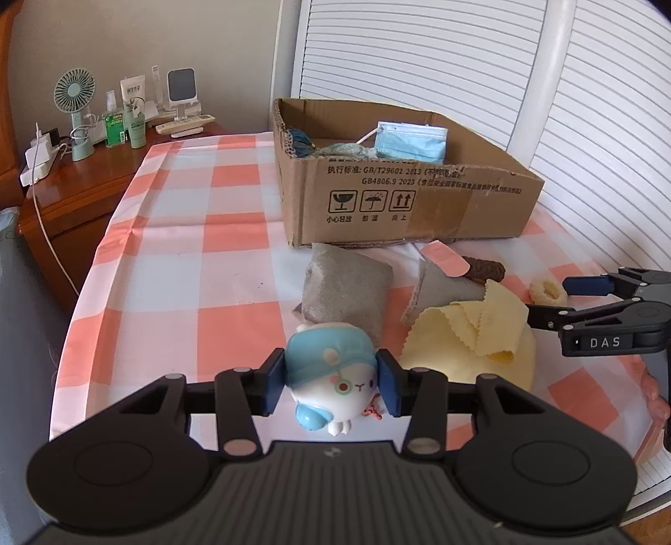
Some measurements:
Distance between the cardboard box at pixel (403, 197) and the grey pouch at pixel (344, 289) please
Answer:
9.4 centimeters
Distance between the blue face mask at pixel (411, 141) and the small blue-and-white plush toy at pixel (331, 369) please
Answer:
31.9 centimeters
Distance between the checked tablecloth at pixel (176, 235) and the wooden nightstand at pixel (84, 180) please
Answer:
39.3 centimeters
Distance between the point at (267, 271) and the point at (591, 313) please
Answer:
23.2 centimeters
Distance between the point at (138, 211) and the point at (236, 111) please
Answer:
80.4 centimeters
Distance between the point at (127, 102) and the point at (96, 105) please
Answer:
29.2 centimeters
